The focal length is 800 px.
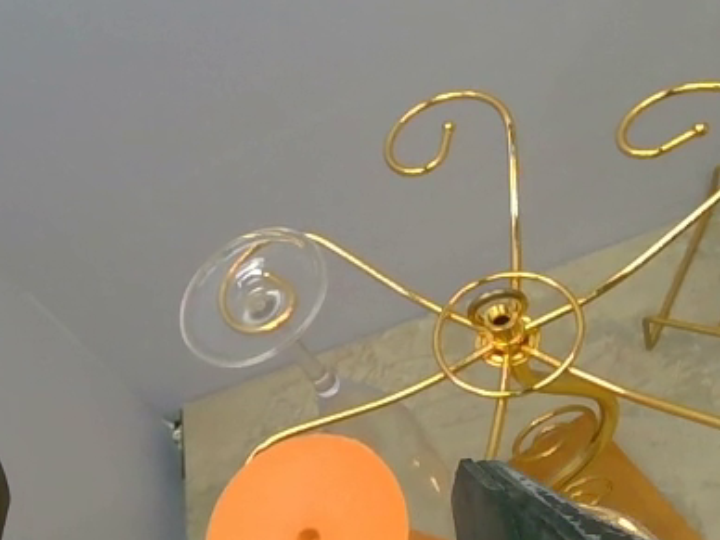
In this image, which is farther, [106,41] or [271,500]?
[106,41]

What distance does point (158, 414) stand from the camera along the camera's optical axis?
2.589ft

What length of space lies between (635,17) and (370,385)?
0.35 meters

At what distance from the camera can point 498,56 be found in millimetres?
583

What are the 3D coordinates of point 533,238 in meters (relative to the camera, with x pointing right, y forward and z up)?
(0.145, 0.711, 0.025)

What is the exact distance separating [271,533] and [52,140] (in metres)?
0.39

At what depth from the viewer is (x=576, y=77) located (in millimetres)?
606

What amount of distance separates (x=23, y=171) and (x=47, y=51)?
0.329ft

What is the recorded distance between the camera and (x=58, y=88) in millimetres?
532

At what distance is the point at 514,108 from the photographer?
0.61 meters

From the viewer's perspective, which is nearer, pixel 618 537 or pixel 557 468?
pixel 618 537

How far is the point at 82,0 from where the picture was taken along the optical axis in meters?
0.50

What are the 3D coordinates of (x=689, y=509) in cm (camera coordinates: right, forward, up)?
(22.4, 56.5, -16.5)

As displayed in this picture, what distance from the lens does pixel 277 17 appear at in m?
0.53

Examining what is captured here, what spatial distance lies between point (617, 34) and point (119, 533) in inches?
21.15

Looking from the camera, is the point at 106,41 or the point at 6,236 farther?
the point at 6,236

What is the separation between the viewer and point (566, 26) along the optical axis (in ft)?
1.89

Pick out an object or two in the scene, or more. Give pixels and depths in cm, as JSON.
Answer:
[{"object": "rack", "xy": [503, 323], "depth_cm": 31.3}]
